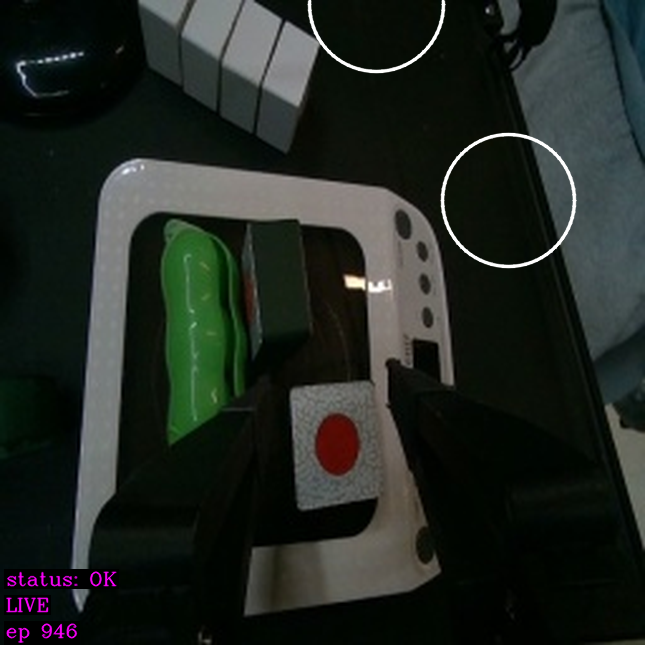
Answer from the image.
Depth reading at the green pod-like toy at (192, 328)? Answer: 0.141 metres
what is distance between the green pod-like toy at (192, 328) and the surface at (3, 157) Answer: 0.120 metres
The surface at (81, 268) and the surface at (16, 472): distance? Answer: 0.068 metres
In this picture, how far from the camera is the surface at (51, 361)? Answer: 0.167 metres
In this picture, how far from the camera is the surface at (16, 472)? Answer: 0.156 metres
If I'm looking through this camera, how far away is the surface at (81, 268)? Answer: 0.177 metres
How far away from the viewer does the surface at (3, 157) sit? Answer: 0.178 metres
